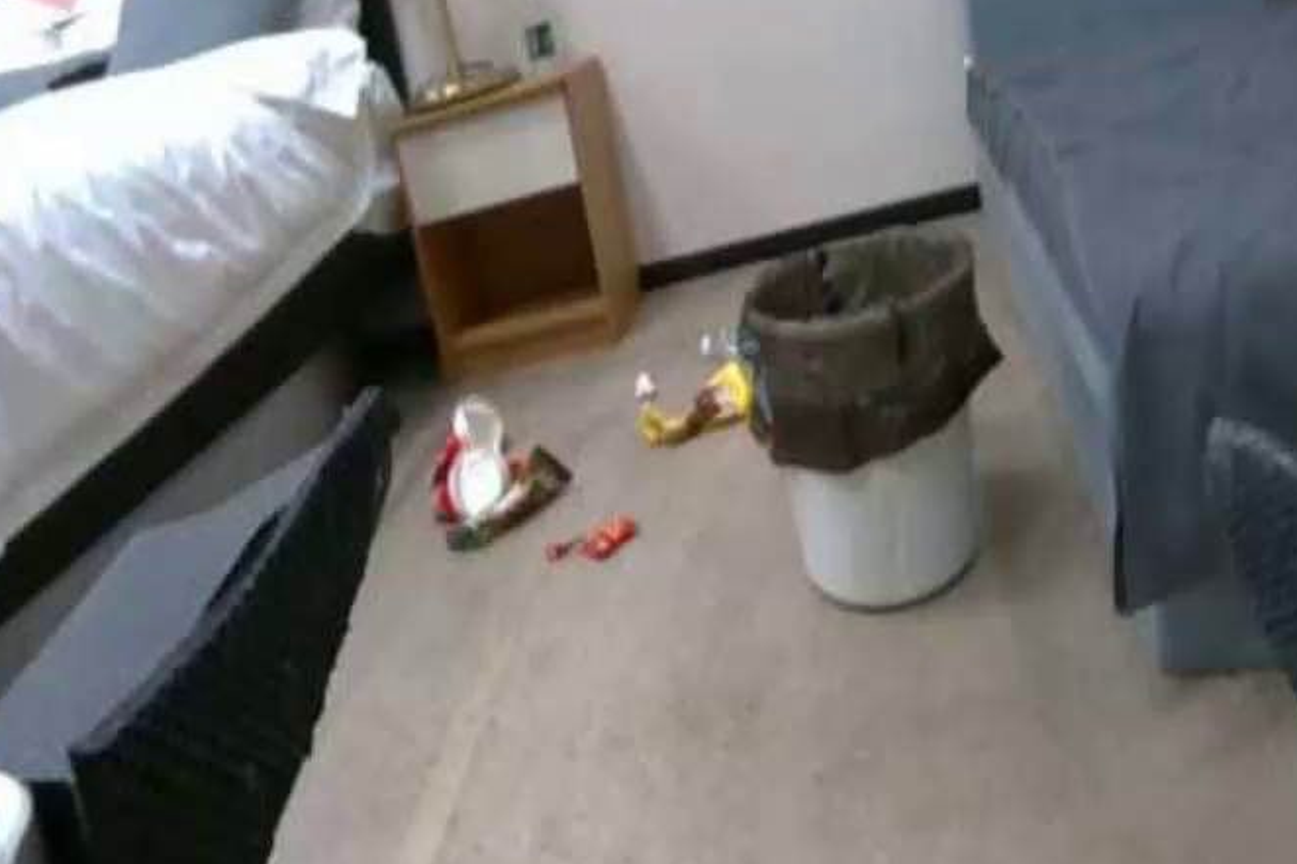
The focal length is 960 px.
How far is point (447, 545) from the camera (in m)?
1.42
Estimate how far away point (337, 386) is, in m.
1.94
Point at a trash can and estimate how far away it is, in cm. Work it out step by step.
Pixel: (868, 349)
Edge pixels: (768, 450), (968, 401)
Apparent span = sqrt((968 - 768)^2 + (450 - 401)^2) = 206 px
True span: about 21.2 cm
Distance from the camera = focal length * true span / apparent span = 960 * 21.2 / 206 = 98.8 cm
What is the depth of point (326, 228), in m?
1.67
